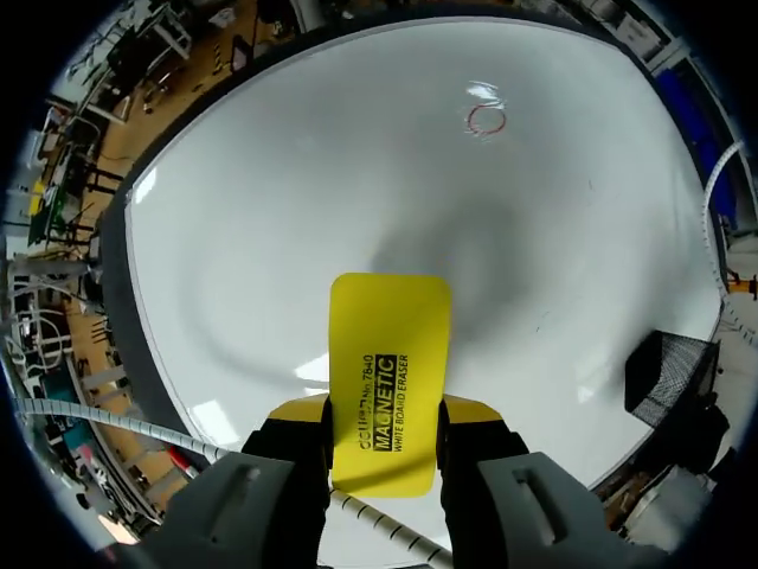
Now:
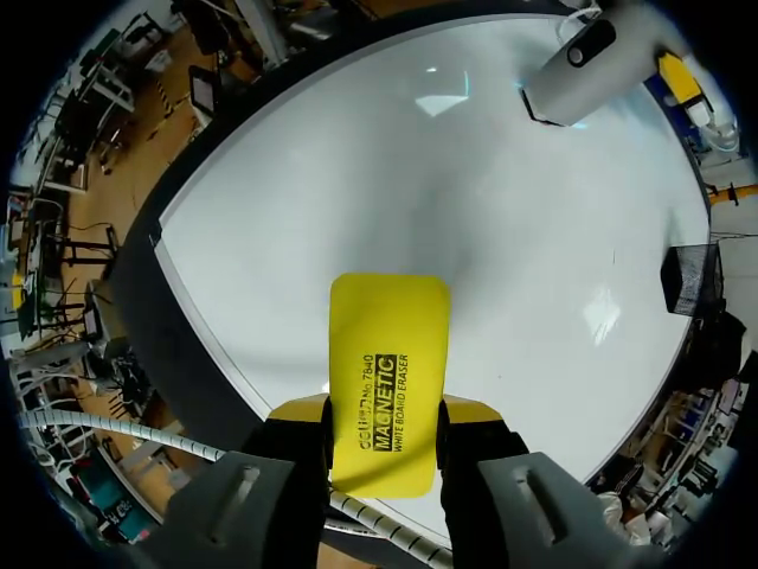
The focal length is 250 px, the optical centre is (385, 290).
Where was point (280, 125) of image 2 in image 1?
[213, 125]
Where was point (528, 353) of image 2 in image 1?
hidden
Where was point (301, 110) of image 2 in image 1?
[230, 113]
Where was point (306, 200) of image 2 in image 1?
[203, 196]
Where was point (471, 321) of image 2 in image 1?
[292, 341]
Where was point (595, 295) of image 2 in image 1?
[484, 366]
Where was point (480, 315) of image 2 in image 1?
[302, 338]
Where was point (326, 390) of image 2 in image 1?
[186, 354]
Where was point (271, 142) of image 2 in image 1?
[203, 141]
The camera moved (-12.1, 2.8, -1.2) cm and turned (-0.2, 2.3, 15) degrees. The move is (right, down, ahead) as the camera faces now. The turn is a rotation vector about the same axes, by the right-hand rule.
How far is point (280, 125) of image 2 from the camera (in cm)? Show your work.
Match in image 1: (213, 125)
Lens distortion: too large to triangulate
Depth ≈ 16.4 cm
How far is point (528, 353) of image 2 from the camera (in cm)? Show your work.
Match in image 1: hidden, so can't triangulate
Depth ≈ 17.2 cm
